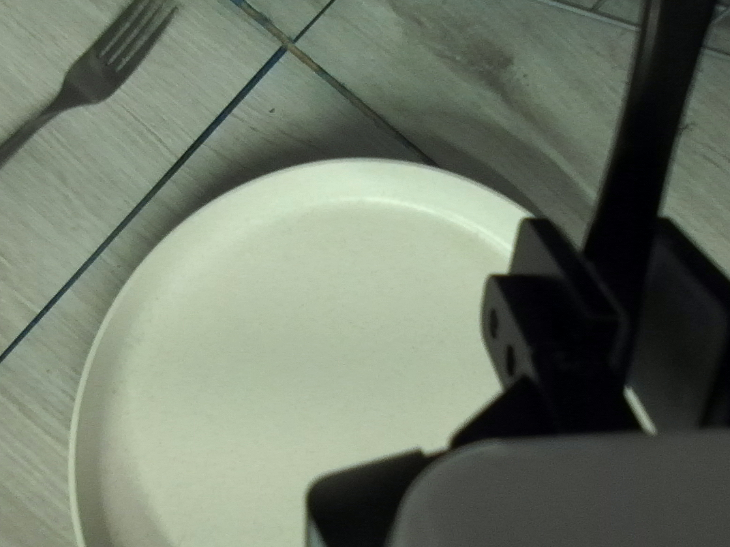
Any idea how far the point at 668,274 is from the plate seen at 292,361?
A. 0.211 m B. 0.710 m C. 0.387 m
A. 0.211 m

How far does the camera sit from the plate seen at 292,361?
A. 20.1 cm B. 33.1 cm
B. 33.1 cm

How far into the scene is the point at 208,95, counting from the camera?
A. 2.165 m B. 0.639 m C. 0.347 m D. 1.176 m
C. 0.347 m

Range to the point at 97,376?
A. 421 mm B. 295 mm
B. 295 mm

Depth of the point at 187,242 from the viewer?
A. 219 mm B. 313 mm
B. 313 mm

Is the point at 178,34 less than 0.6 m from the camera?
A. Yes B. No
A. Yes

